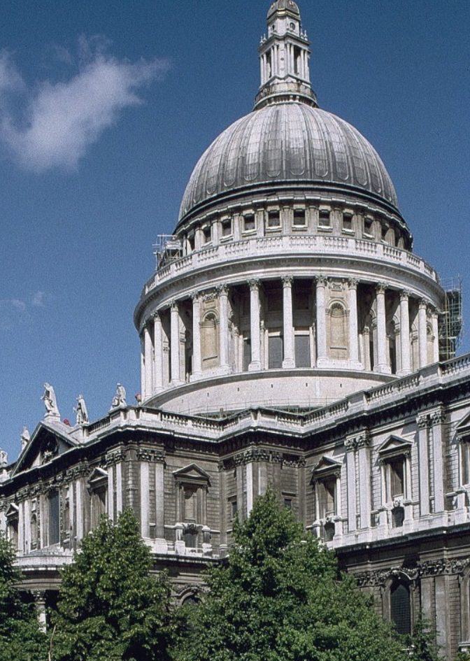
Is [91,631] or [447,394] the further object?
[447,394]

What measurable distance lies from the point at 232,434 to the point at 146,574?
640 inches

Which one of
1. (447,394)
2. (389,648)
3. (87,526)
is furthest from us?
(87,526)

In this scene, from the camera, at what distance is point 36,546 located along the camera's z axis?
257 ft

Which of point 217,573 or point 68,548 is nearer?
point 217,573

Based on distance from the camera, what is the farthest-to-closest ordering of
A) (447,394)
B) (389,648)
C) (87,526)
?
(87,526) > (447,394) > (389,648)

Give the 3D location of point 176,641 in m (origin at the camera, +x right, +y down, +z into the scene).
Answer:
(-2.60, 13.83, 54.30)

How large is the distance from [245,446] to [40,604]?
47.7ft

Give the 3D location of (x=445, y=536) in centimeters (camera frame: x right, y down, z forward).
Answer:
(1018, 993, 5910)

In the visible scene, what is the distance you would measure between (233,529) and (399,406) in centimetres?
1283

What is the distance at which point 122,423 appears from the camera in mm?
68544

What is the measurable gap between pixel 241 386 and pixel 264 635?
1238 inches

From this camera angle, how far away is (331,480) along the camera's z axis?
69.4 m

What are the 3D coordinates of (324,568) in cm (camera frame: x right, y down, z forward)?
(418, 1116, 5734)

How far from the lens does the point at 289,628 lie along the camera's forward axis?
49267 millimetres

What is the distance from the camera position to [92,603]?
5396 cm

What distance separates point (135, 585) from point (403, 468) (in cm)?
1716

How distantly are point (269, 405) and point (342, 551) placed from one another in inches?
583

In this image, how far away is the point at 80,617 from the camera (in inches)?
2132

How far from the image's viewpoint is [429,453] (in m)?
61.7

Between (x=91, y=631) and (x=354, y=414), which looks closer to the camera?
(x=91, y=631)

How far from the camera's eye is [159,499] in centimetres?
6827

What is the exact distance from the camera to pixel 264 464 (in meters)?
69.8
